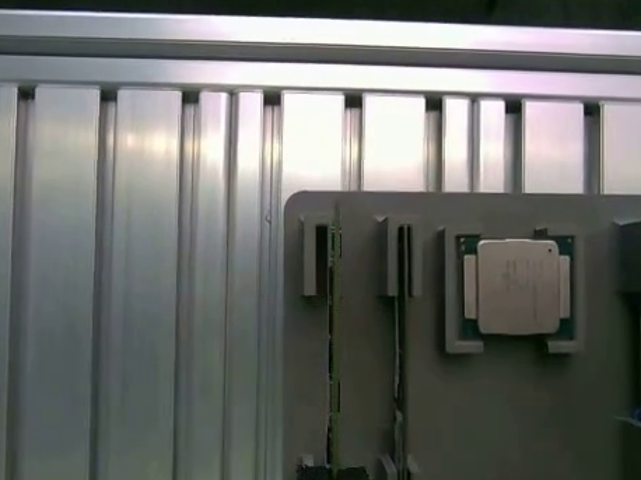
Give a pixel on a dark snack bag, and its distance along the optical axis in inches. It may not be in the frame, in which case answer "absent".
absent
How far away from the viewer does the grey holder at x=490, y=427 sit? It may not be in the frame, in which case answer "absent".
Approx. 10.1in
Give a pixel on the square silver processor, and its distance along the optical axis in inches. It may not be in the frame, in which case answer "absent".
x=519, y=286, 9.8in
